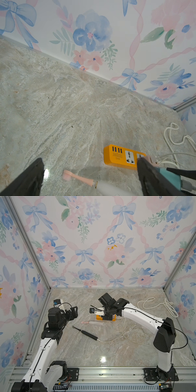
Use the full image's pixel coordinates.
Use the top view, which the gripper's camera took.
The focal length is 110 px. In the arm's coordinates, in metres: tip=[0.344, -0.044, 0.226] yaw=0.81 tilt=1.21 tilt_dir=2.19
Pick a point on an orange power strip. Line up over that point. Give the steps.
Orange power strip: at (119, 157)
Spot straight below the gripper: (46, 184)
Error right in the image ~ 0.193 m
Error up in the image ~ 0.067 m
Image right, in the arm's axes = (cos(yaw), sin(yaw)) = (cos(0.81), sin(0.81)) = (0.689, 0.724)
Image up, in the arm's axes = (-sin(yaw), cos(yaw)) = (-0.724, 0.689)
Move = error right * image right + error up * image up = 0.193 * (0.689, 0.724) + 0.067 * (-0.724, 0.689) = (0.084, 0.186) m
New position = tip + move = (0.344, -0.044) + (0.084, 0.186) = (0.428, 0.142) m
Length of the move = sqrt(0.084**2 + 0.186**2) = 0.204 m
Already lined up (within 0.02 m)? 0.204 >= 0.02, so no
